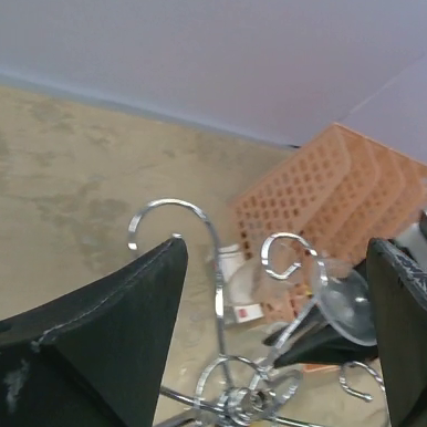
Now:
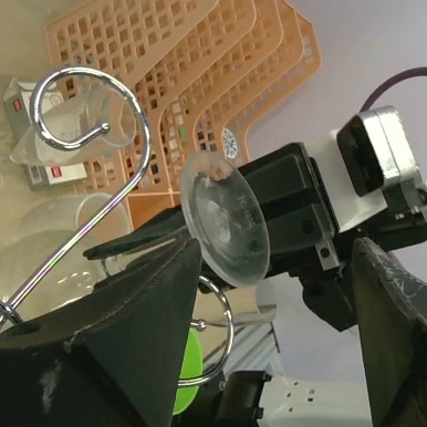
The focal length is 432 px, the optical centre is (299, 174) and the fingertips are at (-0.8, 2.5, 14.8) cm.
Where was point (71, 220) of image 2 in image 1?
[259, 347]
